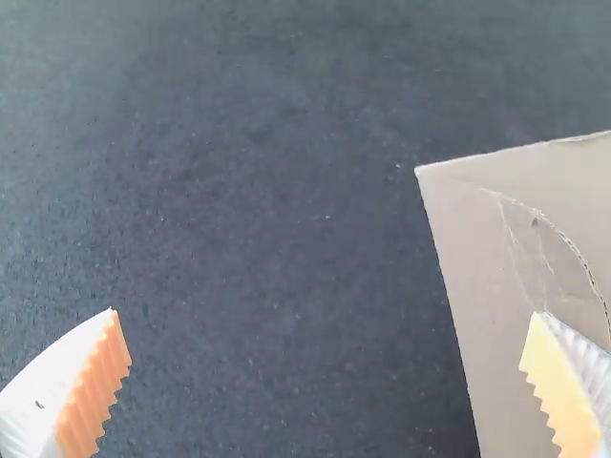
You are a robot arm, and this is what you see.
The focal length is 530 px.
Judging from the image, how far is the surface at <190, 218> from the surface at <142, 211>? Reply in plain English. Measured in 3D, the distance from the surface at <190, 218> to the surface at <142, 211> is 3.3 centimetres.
How far away from the viewer does the surface at <292, 369> sit? Reply in plain English. The surface at <292, 369> has a depth from the camera of 27.8 centimetres.
the depth at the surface at <236, 76>? Reply in plain English. The estimated depth of the surface at <236, 76> from the camera is 37.6 centimetres.
Depth estimate for the surface at <190, 218>, please. Reply in plain English. In camera coordinates, the surface at <190, 218> has a depth of 31.7 centimetres.
how far is the surface at <375, 247> from the surface at <236, 76> in real life
Reply in plain English. From the surface at <236, 76> to the surface at <375, 247> it is 17.1 centimetres.
Find how much deeper the surface at <285, 108> is than the surface at <431, 262> in this image. Reply in plain English. The distance from the camera to the surface at <285, 108> exceeds that to the surface at <431, 262> by 4.9 centimetres.
Quick one: depth of the surface at <375, 247>? Reply in plain English. The surface at <375, 247> is at a depth of 31.6 centimetres.
